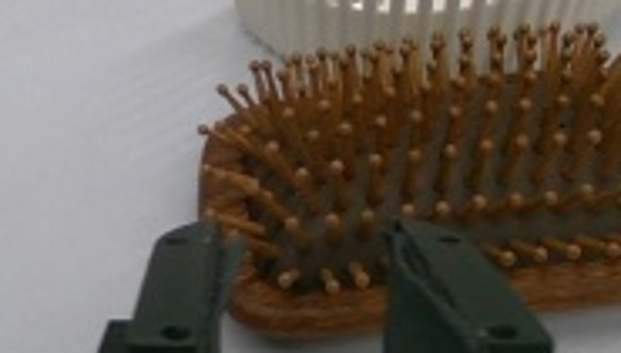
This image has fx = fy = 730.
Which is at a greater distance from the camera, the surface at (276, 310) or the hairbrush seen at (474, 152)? The hairbrush seen at (474, 152) is the farther one.
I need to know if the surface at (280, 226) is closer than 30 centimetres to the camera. Yes
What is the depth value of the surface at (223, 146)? That's 19.5 centimetres.
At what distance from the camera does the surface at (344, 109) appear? 19.2 centimetres or so.
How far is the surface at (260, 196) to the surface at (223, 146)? ~2.6 centimetres
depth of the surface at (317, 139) Close to 18.6 centimetres.
